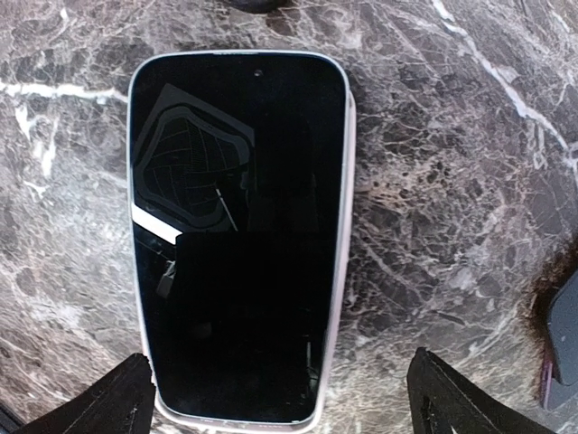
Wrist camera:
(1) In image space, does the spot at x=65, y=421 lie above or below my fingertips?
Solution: Below.
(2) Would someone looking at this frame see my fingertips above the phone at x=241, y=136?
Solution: No.
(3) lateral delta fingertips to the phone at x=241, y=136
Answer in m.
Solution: 0.013 m to the left.
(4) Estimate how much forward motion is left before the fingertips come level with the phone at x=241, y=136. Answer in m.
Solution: Around 0.035 m.
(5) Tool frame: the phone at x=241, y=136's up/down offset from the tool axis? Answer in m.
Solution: 0.069 m up.
